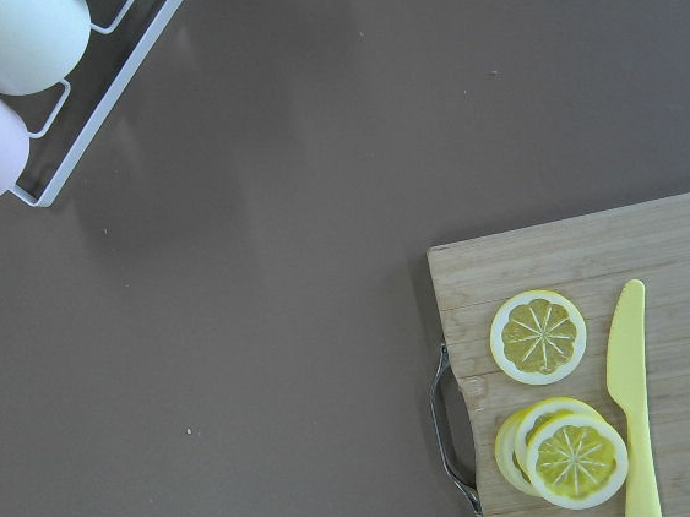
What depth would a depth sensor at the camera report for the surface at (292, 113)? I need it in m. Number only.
0.385
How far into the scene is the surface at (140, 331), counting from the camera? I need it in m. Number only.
0.401
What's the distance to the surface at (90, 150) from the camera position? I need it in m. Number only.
0.401
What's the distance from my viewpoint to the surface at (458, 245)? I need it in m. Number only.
0.360
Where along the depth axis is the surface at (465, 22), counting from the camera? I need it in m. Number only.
0.370
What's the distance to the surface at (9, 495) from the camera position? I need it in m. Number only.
0.415
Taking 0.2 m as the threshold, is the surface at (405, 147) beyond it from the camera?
Yes.
